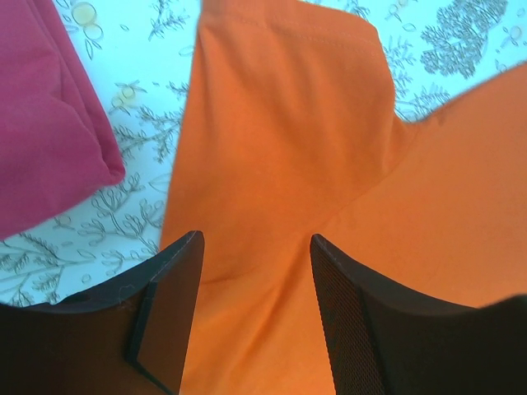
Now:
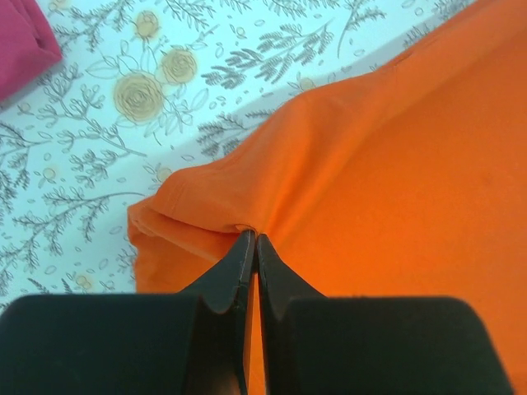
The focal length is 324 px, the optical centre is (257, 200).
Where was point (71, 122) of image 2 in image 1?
[122, 240]
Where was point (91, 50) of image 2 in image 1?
[160, 160]
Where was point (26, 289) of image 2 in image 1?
out of view
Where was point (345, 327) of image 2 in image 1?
on the gripper
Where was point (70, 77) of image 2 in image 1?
[128, 189]
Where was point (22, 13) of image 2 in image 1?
[84, 118]
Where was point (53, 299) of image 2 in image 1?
on the gripper
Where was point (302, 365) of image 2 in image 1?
on the gripper
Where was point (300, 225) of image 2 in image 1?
hidden
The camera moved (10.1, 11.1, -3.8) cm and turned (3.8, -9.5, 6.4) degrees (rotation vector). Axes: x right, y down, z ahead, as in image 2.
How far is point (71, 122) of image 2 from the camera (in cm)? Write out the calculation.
Same point in image 1: (122, 240)
Lens distortion: small
With the camera's turn undone = (122, 240) rotated by (-3.8, 9.5, -6.4) degrees = (186, 271)
Disparity in y = 271 − 122 = 149 px
Pixels from centre = 271 − 200 = 71 px
Depth = (focal length × move down − pixels from centre × move ahead) ÷ disparity = (324 × 11.1 − 71 × (-3.8)) ÷ 149 = (3596.4 − (-269.8)) ÷ 149 = 3866.2 ÷ 149 = 25.9 cm
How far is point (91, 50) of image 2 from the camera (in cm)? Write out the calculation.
Same point in image 1: (160, 160)
Lens distortion: small
With the camera's turn undone = (160, 160) rotated by (-3.8, 9.5, -6.4) degrees = (214, 190)
Disparity in y = 190 − 50 = 140 px
Pixels from centre = 190 − 200 = -10 px
Depth = (focal length × move down − pixels from centre × move ahead) ÷ disparity = (324 × 11.1 − (-10) × (-3.8)) ÷ 140 = (3596.4 − 38) ÷ 140 = 3558.4 ÷ 140 = 25.4 cm
